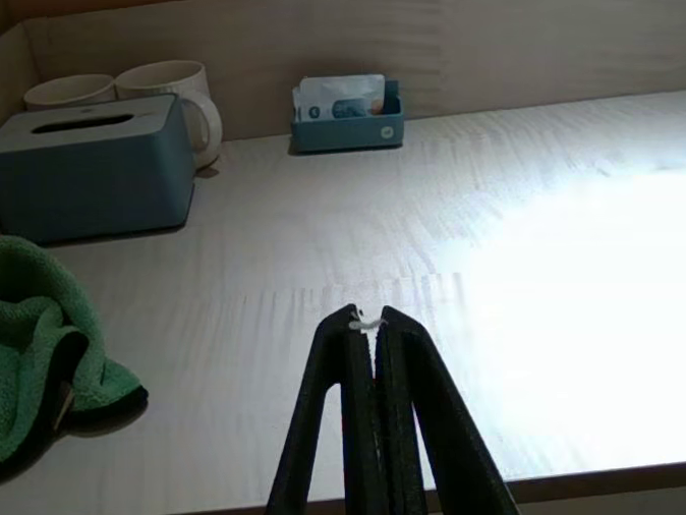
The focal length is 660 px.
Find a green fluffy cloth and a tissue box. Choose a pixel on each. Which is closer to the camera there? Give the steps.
Green fluffy cloth: at (6, 342), depth ≈ 39.8 cm
Tissue box: at (83, 166), depth ≈ 54.0 cm
Depths: 39.8 < 54.0
Closer: green fluffy cloth
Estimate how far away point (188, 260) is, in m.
0.545
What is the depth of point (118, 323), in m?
0.481
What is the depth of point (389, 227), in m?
0.554
